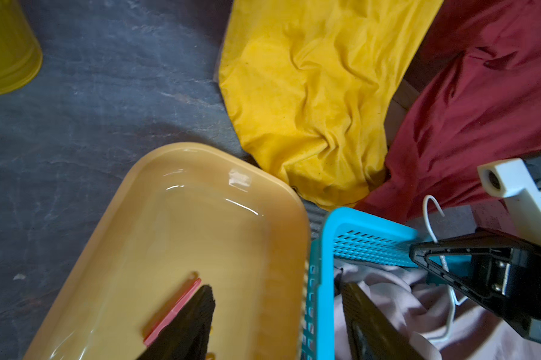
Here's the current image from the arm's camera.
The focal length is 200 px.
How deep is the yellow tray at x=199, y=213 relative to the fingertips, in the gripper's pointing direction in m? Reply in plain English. In the gripper's forward direction, the gap from the tips to the yellow tray at x=199, y=213 measures 0.113 metres.
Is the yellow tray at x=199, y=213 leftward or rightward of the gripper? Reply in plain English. In this image, the yellow tray at x=199, y=213 sits on the gripper's left.
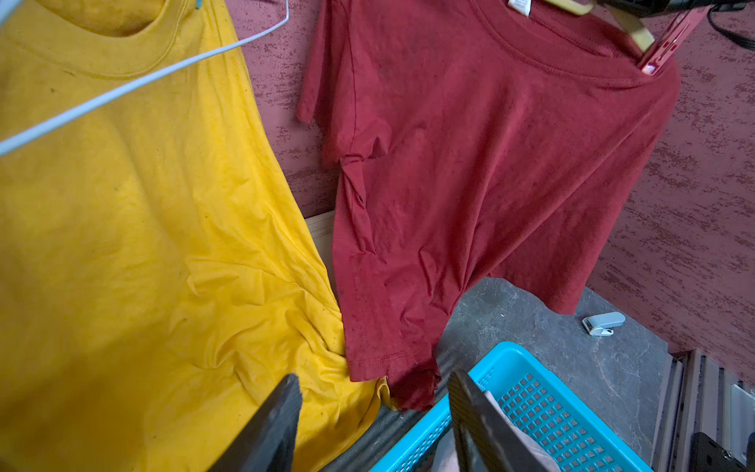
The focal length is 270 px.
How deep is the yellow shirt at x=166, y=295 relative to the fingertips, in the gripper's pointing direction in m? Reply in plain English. In the gripper's forward direction, the gap from the tips to the yellow shirt at x=166, y=295 measures 0.135 metres.
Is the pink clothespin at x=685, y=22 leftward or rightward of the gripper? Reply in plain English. In this image, the pink clothespin at x=685, y=22 sits on the gripper's right.
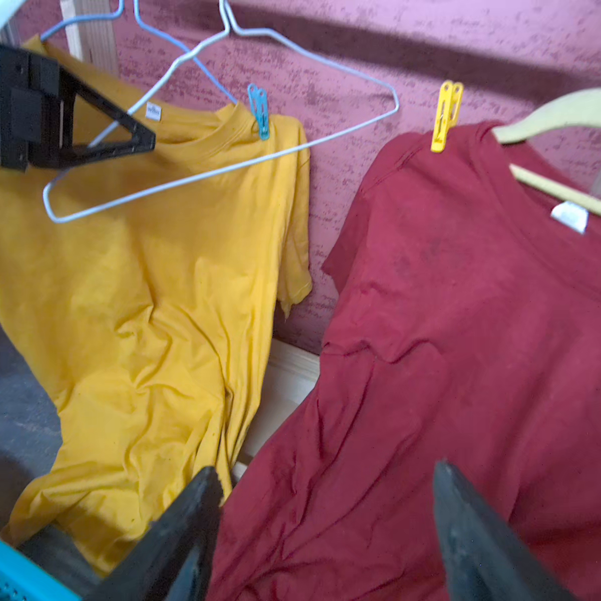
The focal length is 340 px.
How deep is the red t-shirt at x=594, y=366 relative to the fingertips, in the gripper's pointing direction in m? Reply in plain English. In the gripper's forward direction, the gap from the tips to the red t-shirt at x=594, y=366 measures 0.140 metres.
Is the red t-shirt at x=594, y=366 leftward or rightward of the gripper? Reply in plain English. In this image, the red t-shirt at x=594, y=366 sits on the gripper's right.
